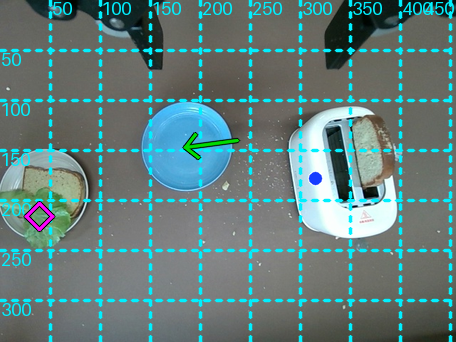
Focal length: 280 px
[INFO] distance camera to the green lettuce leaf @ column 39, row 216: 56.7 cm
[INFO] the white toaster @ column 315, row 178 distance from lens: 46.1 cm
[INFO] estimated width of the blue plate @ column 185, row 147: 19.9 cm
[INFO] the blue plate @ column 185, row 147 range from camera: 62.1 cm
